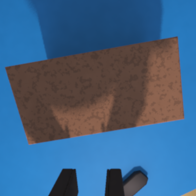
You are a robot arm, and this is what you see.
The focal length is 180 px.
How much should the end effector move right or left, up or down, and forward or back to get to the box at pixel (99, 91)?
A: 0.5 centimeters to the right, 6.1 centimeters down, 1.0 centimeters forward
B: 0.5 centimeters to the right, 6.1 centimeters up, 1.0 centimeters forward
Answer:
B: 0.5 centimeters to the right, 6.1 centimeters up, 1.0 centimeters forward
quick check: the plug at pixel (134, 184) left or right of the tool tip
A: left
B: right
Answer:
B: right
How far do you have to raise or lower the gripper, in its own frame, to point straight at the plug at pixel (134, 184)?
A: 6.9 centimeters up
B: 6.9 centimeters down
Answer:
B: 6.9 centimeters down
